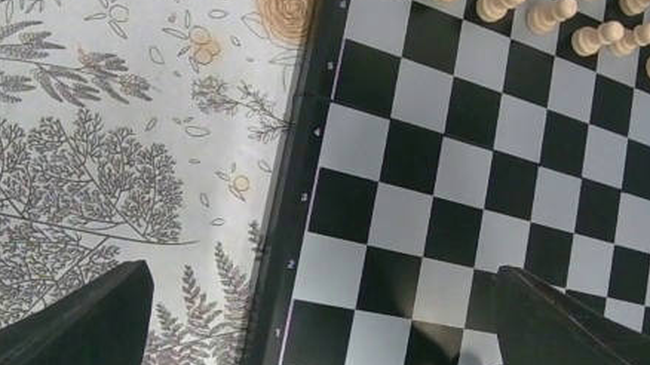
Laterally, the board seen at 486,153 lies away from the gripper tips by 8cm right.
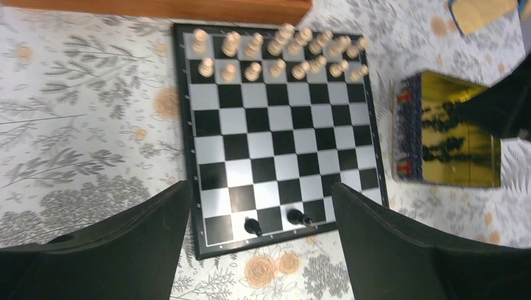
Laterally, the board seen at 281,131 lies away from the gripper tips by 2cm right.
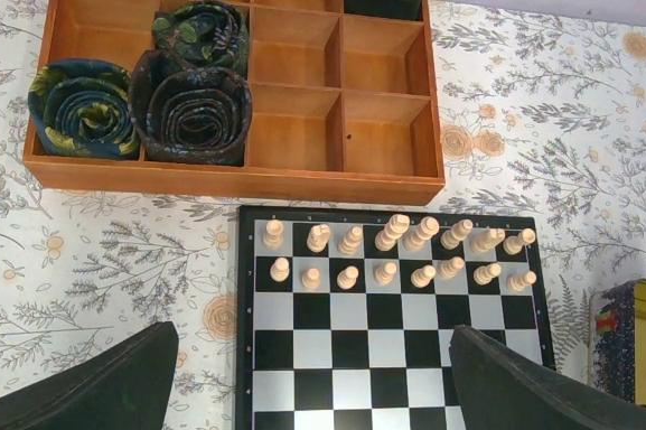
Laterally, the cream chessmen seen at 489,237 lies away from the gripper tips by 15cm right.
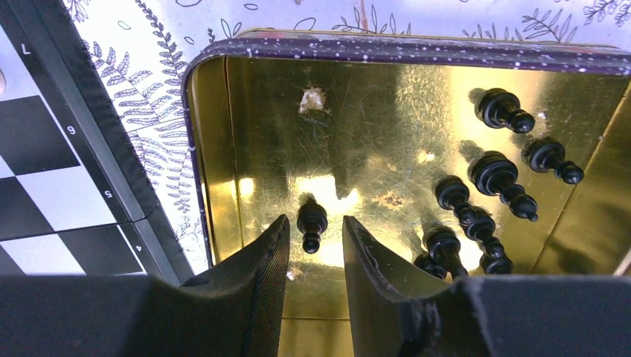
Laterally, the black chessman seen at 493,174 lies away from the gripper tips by 8cm right.
